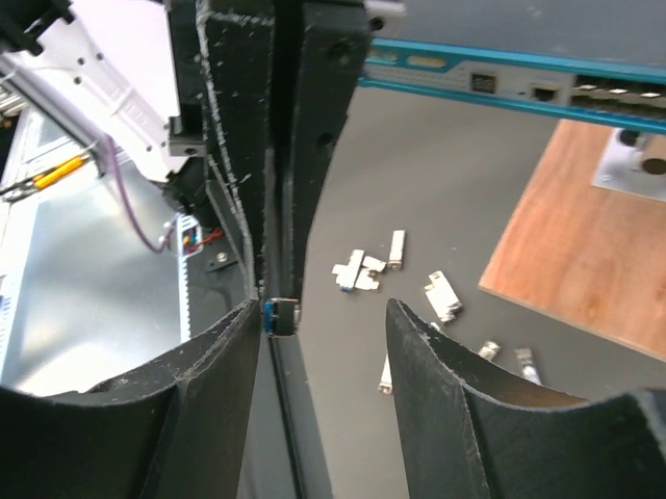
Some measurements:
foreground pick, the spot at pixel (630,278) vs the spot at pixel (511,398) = the spot at pixel (511,398)
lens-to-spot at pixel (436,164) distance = 581 millimetres
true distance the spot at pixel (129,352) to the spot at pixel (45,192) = 514 millimetres
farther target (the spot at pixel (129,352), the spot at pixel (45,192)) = the spot at pixel (45,192)
